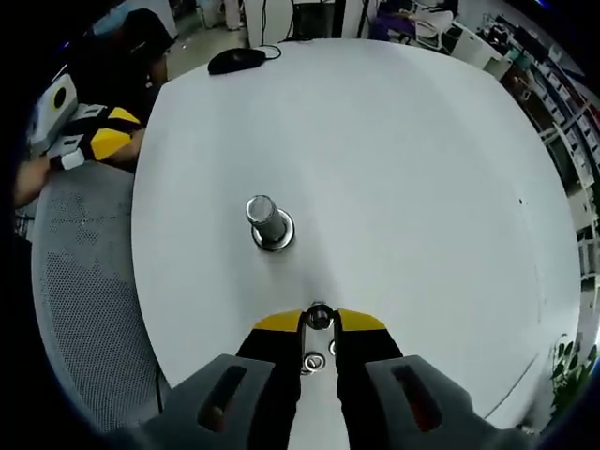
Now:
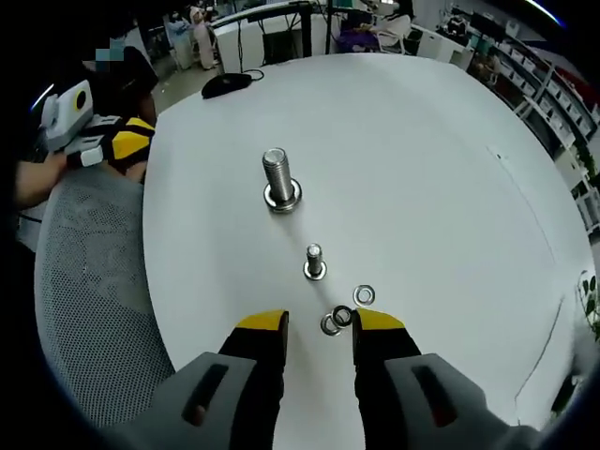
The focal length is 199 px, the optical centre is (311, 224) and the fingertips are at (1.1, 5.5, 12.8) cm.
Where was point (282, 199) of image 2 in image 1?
[271, 240]
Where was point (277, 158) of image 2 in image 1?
[262, 216]
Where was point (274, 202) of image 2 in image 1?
[262, 240]
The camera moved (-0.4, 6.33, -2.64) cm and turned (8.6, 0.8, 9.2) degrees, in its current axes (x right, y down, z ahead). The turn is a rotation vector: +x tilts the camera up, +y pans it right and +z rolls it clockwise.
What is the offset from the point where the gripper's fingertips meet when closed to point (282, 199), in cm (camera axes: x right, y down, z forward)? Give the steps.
In image 1: (271, 240)
Lens distortion: small
Without the rotation = (271, 240) rotated by (-8.6, -0.8, -9.2) degrees = (273, 277)
Parallax in y = 277 − 199 = 78 px
Pixels from centre = 277 − 224 = 53 px
Depth = (focal length × move down − pixels from centre × move ahead) / parallax = (199 × 6.33 − 53 × (-2.64)) / 78 = (1259.67 − (-139.92)) / 78 = 1399.59 / 78 = 17.9 cm
Right of the camera = (x − centre x) × depth / focal length = (282 − 311) × 17.9 / 199 = -2.6 cm
Down from the camera = (y − centre y) × depth / focal length = (199 − 224) × 17.9 / 199 = -2.2 cm
From the fingertips = (right, down, depth) − fingertips = (-2.6, -2.2, 17.9) − (1.1, 5.5, 12.8) = (-3.7, -7.7, 5.1) cm
Between the fingers? no
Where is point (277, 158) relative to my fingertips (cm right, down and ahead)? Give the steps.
In image 1: (262, 216)
Lens distortion: small
Without the rotation = (262, 216) rotated by (-8.6, -0.8, -9.2) degrees = (260, 254)
Parallax in y = 254 − 158 = 96 px
Pixels from centre = 254 − 224 = 30 px
Depth = (focal length × move down − pixels from centre × move ahead) / parallax = (199 × 6.33 − 30 × (-2.64)) / 96 = (1259.67 − (-79.2)) / 96 = 1338.87 / 96 = 13.9 cm
Right of the camera ≈ -2.5 cm
Down from the camera ≈ -4.8 cm
From the fingertips = (right, down, depth) − fingertips = (-2.5, -4.8, 13.9) − (1.1, 5.5, 12.8) = (-3.6, -10.3, 1.1) cm
Between the fingers? no
